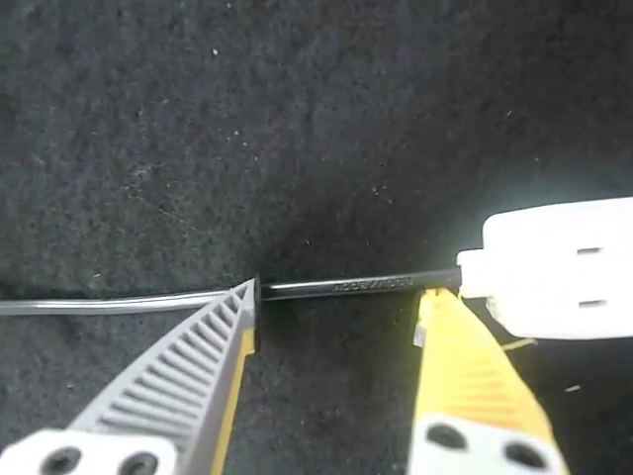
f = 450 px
Operator: How far is the spot at pixel column 282, row 366 from me, looking through this camera in inches?
Robot: 5.0 inches
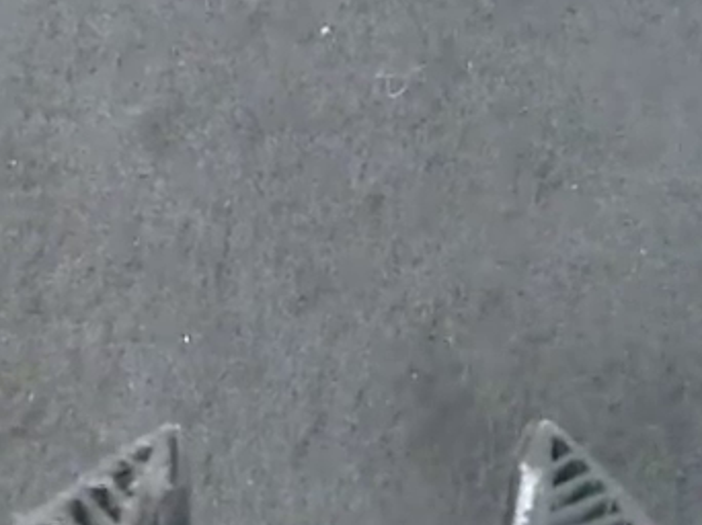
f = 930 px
Operator: How far is the spot at pixel column 581, row 144 from me, looking through this camera in inches?
Robot: 7.3 inches
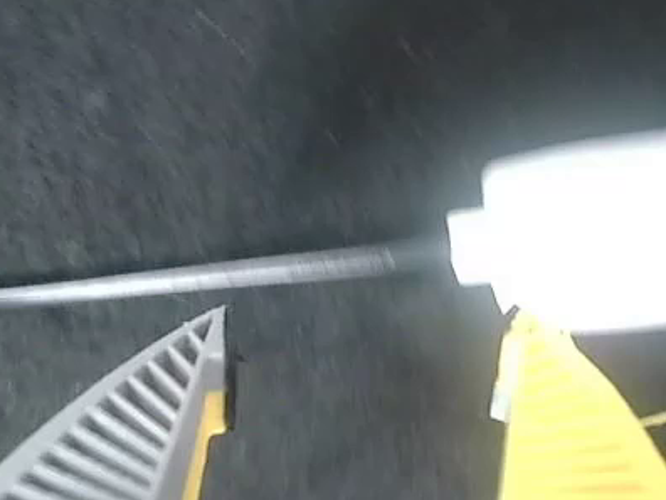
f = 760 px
Operator: How far is the spot at pixel column 78, row 391 from me, looking through this camera in inches?
Robot: 6.9 inches
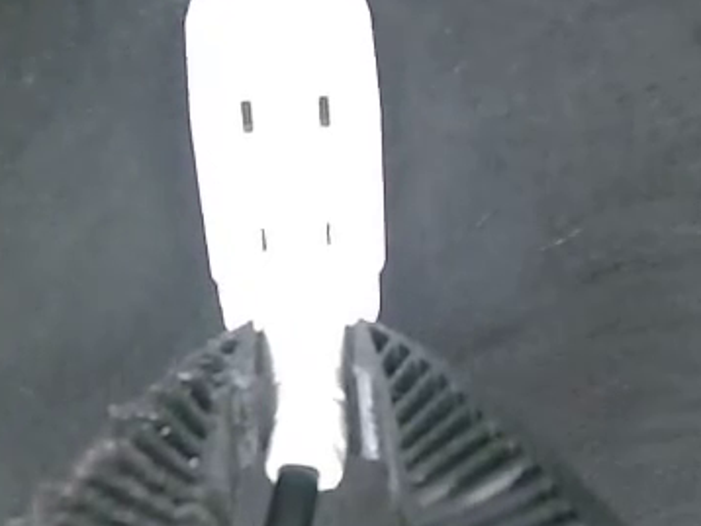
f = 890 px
Operator: How far is the spot at pixel column 42, row 366 from me, looking through this camera in inches?
Robot: 6.9 inches
